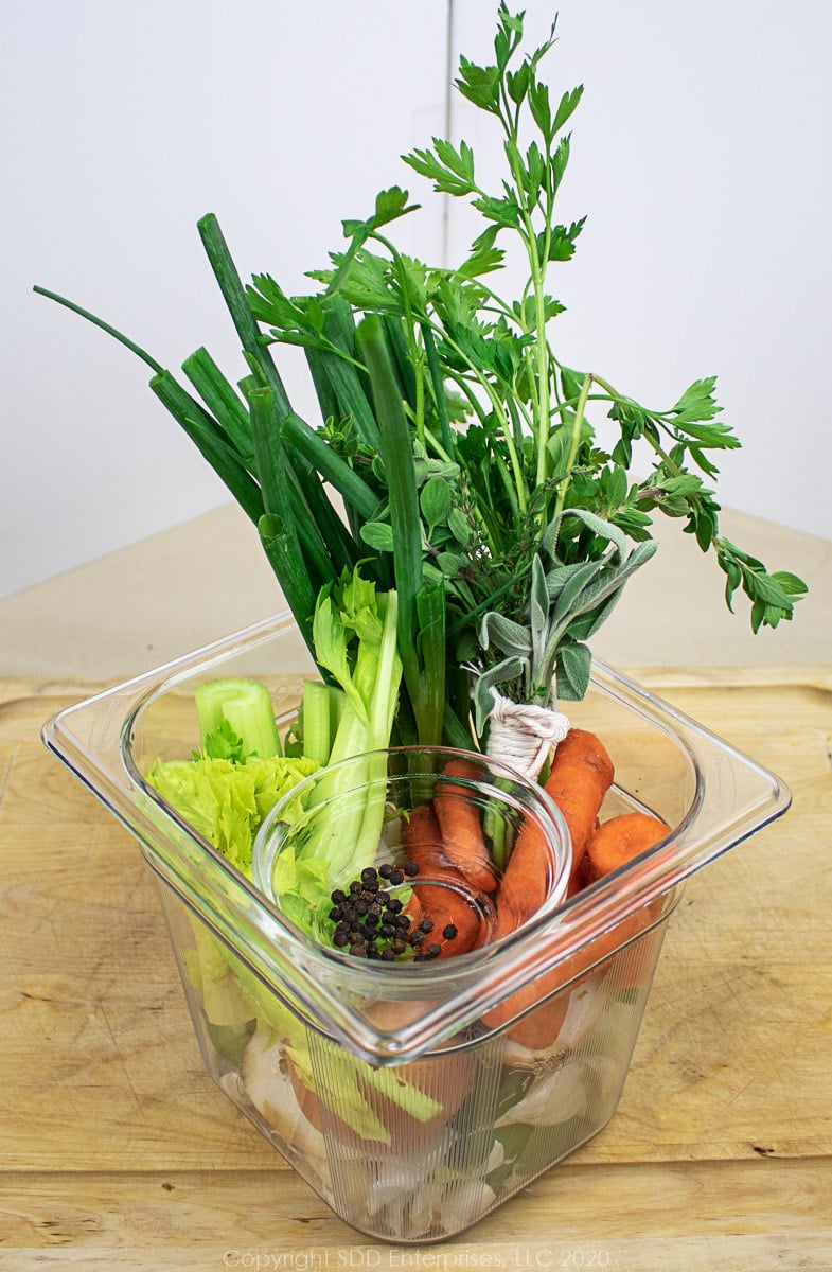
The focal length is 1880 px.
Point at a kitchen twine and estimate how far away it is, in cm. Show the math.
Location: (523, 734)
Edges: (489, 717), (551, 748)
Apparent size = sqrt((551 - 489)^2 + (748 - 717)^2) = 69 px
Real size: about 2.3 cm
Distance = focal length * real size / apparent size = 1880 * 2.3 / 69 = 62.7 cm
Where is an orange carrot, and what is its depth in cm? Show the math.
Location: (579, 784)
Edges: (576, 872), (582, 729)
Apparent size = sqrt((582 - 576)^2 + (872 - 729)^2) = 143 px
Real size: about 5.0 cm
Distance = focal length * real size / apparent size = 1880 * 5.0 / 143 = 65.7 cm
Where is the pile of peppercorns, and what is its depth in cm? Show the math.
Location: (382, 918)
Edges: (335, 889), (439, 954)
Apparent size = sqrt((439 - 335)^2 + (954 - 889)^2) = 123 px
Real size: about 3.8 cm
Distance = focal length * real size / apparent size = 1880 * 3.8 / 123 = 58.1 cm
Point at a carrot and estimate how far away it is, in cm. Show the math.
Location: (577, 974)
Edges: (491, 1028), (660, 912)
Apparent size = sqrt((660 - 491)^2 + (1028 - 912)^2) = 205 px
Real size: about 6.3 cm
Distance = focal length * real size / apparent size = 1880 * 6.3 / 205 = 57.8 cm
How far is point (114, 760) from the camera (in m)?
0.629
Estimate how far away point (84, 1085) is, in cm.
64.9
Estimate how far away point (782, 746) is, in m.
0.811
